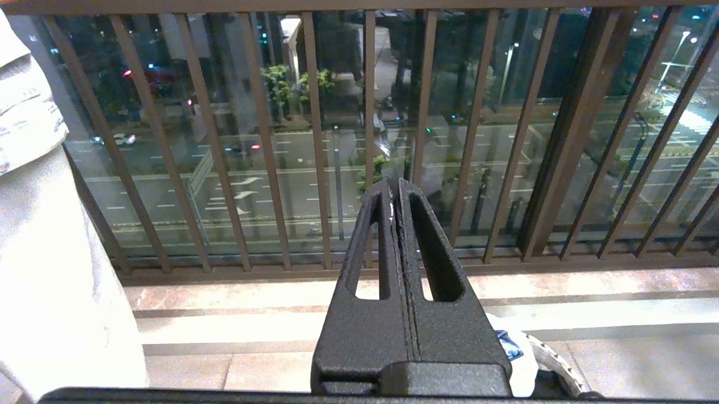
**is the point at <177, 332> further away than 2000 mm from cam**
no

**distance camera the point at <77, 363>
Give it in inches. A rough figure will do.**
The camera is 21 in from the point at <77, 363>.

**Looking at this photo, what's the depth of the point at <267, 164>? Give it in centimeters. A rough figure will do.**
About 92 cm.

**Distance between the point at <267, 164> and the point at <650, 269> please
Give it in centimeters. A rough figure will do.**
Roughly 123 cm in a straight line.

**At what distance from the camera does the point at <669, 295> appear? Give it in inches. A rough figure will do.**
Approximately 44 in.

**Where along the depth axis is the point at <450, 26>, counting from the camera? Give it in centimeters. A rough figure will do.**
Its depth is about 74 cm.

